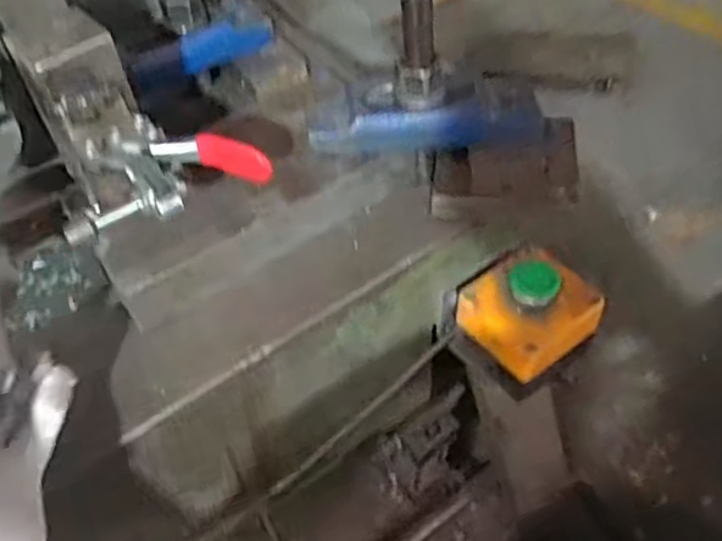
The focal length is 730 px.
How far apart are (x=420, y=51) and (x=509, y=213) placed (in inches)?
5.11

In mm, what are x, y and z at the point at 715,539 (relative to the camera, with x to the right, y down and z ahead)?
(565, 429, 1193)

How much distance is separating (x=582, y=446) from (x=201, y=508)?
93.4 cm

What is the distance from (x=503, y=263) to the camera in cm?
53.9

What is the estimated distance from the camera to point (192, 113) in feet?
2.124

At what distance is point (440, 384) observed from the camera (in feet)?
2.699

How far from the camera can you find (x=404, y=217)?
0.521m

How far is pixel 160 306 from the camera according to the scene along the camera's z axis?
45.8 cm

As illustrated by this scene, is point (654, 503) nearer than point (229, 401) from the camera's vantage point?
No

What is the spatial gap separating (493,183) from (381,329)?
12.9 centimetres

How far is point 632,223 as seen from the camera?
161.3 cm

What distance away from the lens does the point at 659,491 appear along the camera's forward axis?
3.942 feet

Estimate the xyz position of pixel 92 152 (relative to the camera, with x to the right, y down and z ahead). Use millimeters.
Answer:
(-157, -69, 421)

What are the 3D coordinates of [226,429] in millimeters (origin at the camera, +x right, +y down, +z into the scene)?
(-89, 105, 480)

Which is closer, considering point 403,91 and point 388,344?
point 403,91

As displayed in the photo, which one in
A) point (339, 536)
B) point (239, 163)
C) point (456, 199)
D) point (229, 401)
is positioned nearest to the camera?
point (239, 163)

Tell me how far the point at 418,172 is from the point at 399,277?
8.7 cm

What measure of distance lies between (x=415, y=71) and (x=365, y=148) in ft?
0.200

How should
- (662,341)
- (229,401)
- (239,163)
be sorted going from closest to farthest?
(239,163)
(229,401)
(662,341)

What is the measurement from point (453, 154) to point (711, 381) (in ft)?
3.983

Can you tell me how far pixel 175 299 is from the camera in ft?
1.505

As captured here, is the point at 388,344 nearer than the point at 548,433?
Yes

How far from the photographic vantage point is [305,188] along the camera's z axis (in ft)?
1.618
